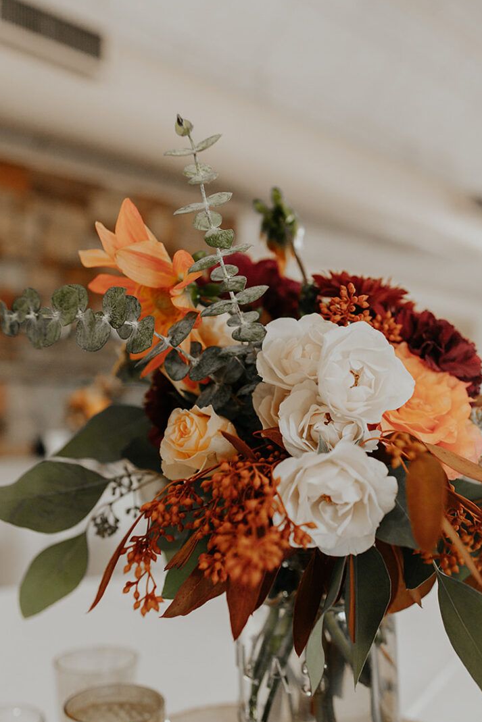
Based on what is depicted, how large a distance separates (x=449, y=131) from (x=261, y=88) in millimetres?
1373

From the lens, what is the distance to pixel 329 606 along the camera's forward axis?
0.49 m

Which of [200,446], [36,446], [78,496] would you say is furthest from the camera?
[36,446]

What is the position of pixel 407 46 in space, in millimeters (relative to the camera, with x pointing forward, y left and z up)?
(3586, -830, 1561)

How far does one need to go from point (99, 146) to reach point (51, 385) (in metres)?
1.06

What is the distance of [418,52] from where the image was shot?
3641 mm

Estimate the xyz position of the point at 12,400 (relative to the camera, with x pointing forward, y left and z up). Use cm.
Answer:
(307, 96, -17)

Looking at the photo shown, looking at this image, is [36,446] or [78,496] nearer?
[78,496]

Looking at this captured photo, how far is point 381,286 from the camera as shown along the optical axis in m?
0.58

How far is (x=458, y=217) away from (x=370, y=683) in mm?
3914

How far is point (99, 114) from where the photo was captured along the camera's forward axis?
262 centimetres

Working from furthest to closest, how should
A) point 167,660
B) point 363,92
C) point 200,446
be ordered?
point 363,92 → point 167,660 → point 200,446

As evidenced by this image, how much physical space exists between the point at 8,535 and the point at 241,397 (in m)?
1.97

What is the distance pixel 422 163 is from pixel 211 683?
380 cm

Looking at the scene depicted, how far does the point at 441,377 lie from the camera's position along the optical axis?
53cm

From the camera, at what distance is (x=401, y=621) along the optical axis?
4.19ft

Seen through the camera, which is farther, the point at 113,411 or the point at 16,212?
the point at 16,212

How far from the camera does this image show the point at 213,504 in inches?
18.6

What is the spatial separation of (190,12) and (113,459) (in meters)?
2.75

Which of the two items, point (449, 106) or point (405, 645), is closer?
point (405, 645)

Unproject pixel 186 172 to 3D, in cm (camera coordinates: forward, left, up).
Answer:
(51, 4, 13)

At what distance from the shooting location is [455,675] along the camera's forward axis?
1021mm

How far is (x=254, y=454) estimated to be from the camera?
1.65 feet
